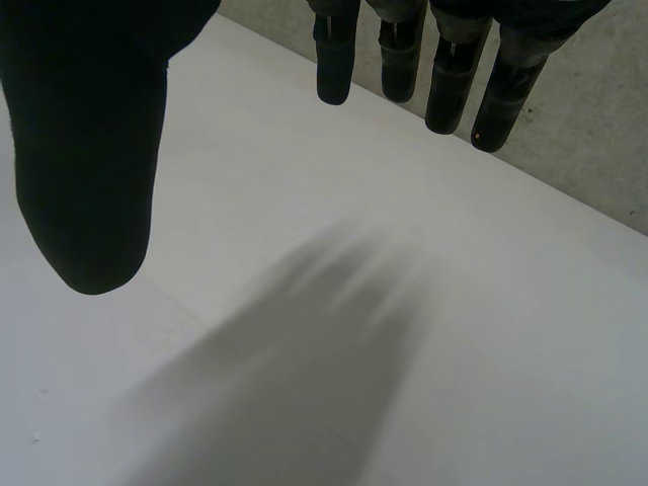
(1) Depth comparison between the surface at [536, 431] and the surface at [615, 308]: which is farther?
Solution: My answer is the surface at [615, 308].
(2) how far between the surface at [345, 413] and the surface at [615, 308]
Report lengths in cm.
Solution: It comes to 30.1 cm.
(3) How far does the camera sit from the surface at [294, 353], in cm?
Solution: Roughly 20.7 cm from the viewpoint.
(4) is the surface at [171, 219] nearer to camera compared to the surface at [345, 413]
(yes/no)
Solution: No.
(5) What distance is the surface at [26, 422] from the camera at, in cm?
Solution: The surface at [26, 422] sits about 15.0 cm away.
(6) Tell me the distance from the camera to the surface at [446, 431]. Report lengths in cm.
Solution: Its depth is about 20.2 cm.
